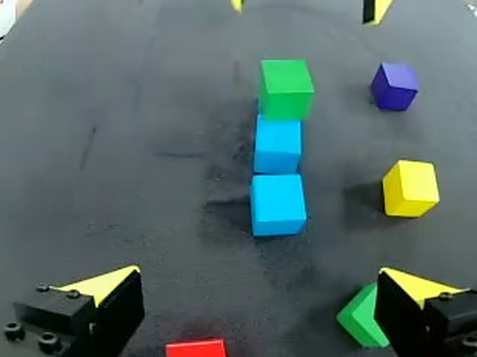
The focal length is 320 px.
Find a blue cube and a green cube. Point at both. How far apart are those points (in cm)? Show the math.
Blue cube: pixel (276, 197), depth ≈ 19.4 cm
Green cube: pixel (285, 79), depth ≈ 20.5 cm
Difference across the image ≈ 7.5 cm
Depth difference = 20.5 - 19.4 = 1.1 cm
Straight-line distance = sqrt(difference across the image^2 + depth difference^2) = sqrt(7.5^2 + 1.1^2) = 7.6 cm
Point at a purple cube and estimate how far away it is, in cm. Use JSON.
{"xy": [394, 82], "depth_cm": 25.6}
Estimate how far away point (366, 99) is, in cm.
28.3
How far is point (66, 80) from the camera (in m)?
0.27
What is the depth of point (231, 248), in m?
0.20
